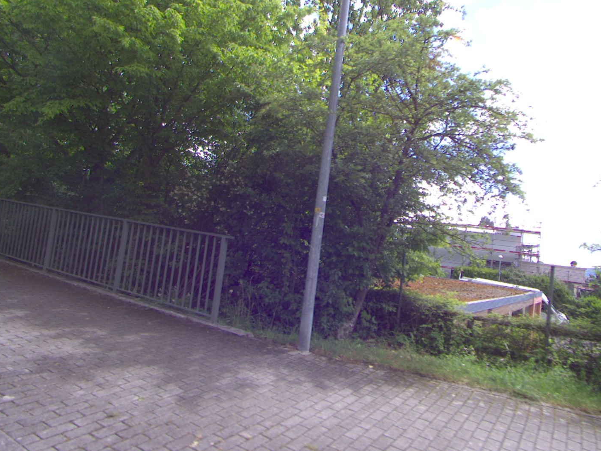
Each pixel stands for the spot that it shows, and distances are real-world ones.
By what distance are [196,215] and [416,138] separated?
3864mm

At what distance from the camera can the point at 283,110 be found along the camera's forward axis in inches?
183

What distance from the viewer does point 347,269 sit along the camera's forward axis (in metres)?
6.18

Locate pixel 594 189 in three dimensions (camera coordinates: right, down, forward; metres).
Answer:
(4.30, -0.51, 5.80)

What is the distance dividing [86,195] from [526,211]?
8401 millimetres

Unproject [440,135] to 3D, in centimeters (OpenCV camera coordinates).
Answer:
(193, -118, 566)

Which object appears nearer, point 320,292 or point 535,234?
point 320,292

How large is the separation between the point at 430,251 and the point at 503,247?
118 ft

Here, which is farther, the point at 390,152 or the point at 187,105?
the point at 187,105

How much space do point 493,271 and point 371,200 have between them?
29124 millimetres

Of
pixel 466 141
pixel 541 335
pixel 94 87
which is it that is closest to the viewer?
pixel 466 141

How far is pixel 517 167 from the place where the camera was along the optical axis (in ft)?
17.5

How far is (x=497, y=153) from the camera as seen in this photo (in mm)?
5300

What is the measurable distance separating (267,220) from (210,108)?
2.17 m

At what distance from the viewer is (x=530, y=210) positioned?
16.6 feet

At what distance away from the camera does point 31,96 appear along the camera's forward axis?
22.7ft

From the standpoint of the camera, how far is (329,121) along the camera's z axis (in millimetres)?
4842

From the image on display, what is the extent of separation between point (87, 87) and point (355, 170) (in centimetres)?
495

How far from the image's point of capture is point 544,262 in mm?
37370

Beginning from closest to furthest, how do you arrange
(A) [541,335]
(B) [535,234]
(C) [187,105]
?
(A) [541,335], (C) [187,105], (B) [535,234]

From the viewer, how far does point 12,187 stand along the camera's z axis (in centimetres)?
1021

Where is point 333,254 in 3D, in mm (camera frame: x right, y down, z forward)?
(484, 402, 6009)

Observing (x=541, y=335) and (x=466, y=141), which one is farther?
(x=541, y=335)
